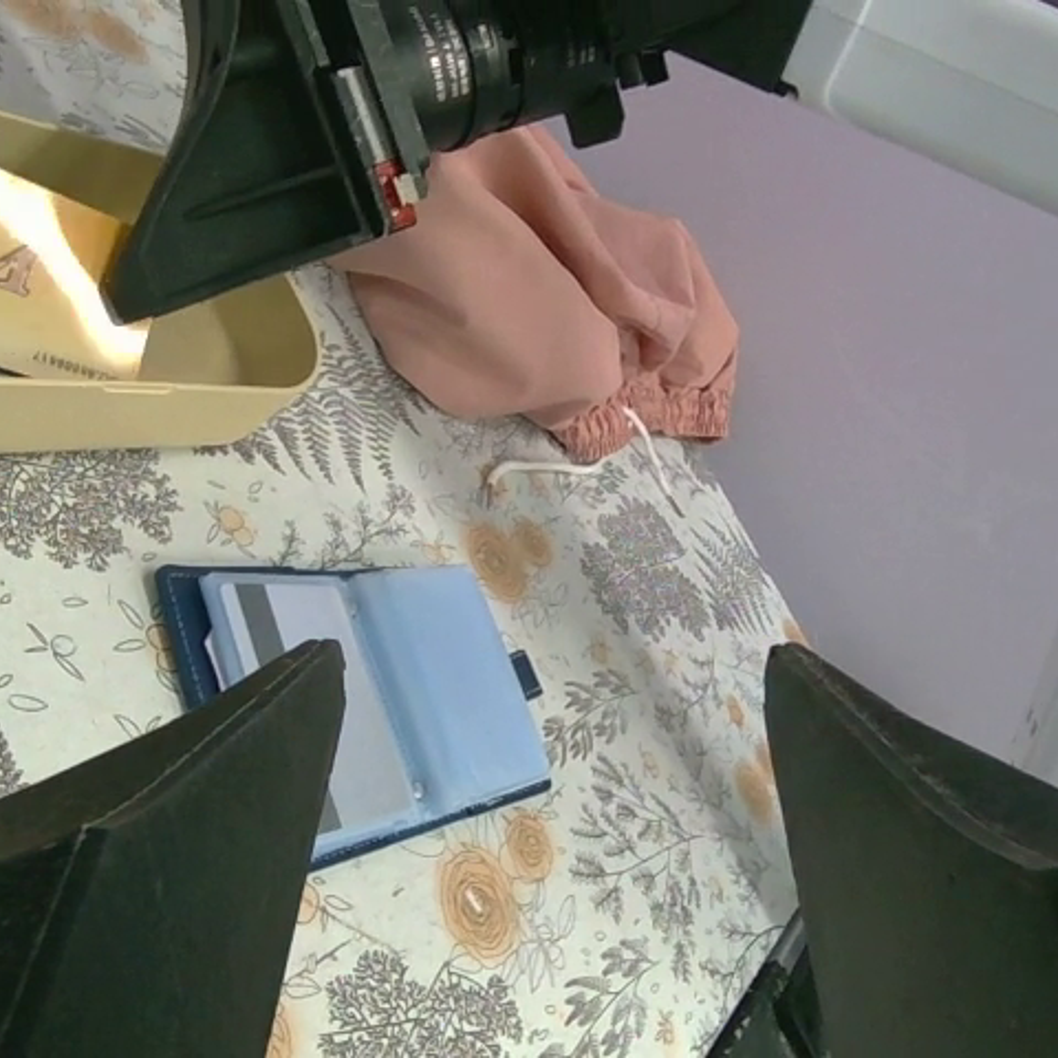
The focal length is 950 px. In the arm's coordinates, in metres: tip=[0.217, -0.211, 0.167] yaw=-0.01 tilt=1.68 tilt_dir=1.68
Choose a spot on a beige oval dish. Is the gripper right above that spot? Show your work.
Beige oval dish: at (230, 358)
Going straight down, the gripper lands at: (47, 966)
Error right in the image ≈ -0.031 m (measured parallel to the ground, though from here the point appears right of the landing spot)
Error up in the image ≈ 0.222 m
Image right, in the arm's axes = (cos(yaw), sin(yaw)) = (cos(-0.01), sin(-0.01)) = (1.000, -0.010)
Image up, in the arm's axes = (-sin(yaw), cos(yaw)) = (0.010, 1.000)
Move = error right × image right + error up × image up = -0.031 × (1.000, -0.010) + 0.222 × (0.010, 1.000) = (-0.029, 0.222) m
Target = tip + move = (0.217, -0.211) + (-0.029, 0.222) = (0.188, 0.011) m
Length of the move = √((-0.029)² + 0.222²) = 0.224 m
Lined up (within 0.02 m)? 0.224 ≥ 0.02, so no
